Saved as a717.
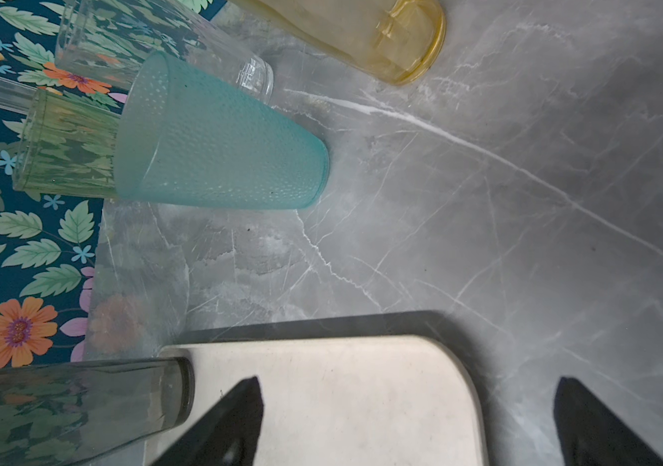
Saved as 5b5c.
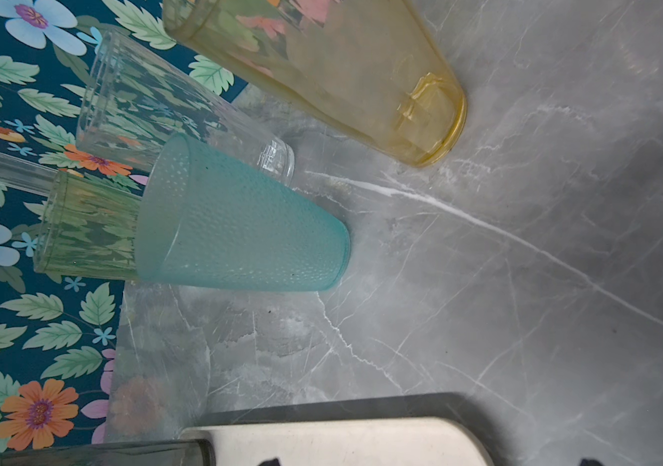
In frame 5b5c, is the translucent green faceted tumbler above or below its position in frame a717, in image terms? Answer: Below.
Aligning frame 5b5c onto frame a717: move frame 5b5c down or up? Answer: Up.
